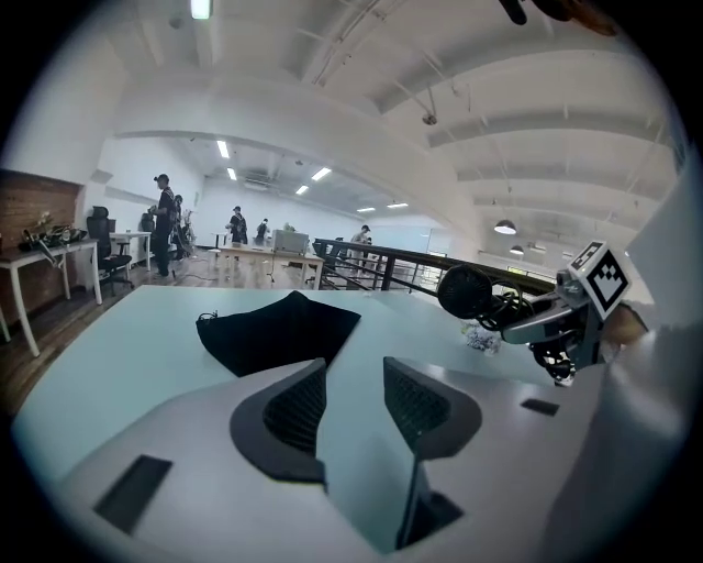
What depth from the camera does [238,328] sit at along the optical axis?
27.4cm

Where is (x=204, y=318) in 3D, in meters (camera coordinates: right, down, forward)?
(-0.337, 0.087, 0.299)

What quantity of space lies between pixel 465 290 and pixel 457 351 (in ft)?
0.946

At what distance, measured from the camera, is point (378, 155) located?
2.556 m

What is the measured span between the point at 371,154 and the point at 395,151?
0.650 metres

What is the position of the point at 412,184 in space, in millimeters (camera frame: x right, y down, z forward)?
(1281, -2055, 3142)

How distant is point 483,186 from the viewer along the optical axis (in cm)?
355.8

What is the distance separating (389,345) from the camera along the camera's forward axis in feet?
1.210

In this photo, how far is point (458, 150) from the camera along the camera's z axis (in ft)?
9.171

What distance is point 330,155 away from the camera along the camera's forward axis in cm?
214.1

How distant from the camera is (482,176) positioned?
3179mm

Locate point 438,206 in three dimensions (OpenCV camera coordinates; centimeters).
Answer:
(220.5, -189.3, 375.2)

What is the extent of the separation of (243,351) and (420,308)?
67.8 cm

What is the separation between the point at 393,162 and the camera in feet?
9.052

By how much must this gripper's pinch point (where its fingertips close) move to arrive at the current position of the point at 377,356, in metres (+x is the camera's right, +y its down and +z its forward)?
(0.043, 0.104, 0.210)

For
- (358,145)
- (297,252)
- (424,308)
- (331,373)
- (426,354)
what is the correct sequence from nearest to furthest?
(331,373) → (426,354) → (424,308) → (297,252) → (358,145)

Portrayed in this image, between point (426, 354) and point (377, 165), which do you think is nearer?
point (426, 354)

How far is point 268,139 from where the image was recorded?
1.644 m

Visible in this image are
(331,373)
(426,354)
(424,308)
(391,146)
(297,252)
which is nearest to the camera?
(331,373)

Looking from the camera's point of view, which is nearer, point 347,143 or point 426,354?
point 426,354

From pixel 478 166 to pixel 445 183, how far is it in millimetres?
960

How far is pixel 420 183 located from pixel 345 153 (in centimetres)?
191.1

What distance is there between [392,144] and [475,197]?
360.4 cm

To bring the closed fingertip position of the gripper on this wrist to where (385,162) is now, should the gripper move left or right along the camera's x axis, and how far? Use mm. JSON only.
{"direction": "right", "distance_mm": 594}

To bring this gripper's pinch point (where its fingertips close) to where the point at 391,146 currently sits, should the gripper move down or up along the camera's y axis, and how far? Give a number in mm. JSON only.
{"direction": "up", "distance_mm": 2620}

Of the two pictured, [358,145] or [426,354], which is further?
[358,145]

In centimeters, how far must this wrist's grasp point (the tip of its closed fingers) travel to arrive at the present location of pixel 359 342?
26.6
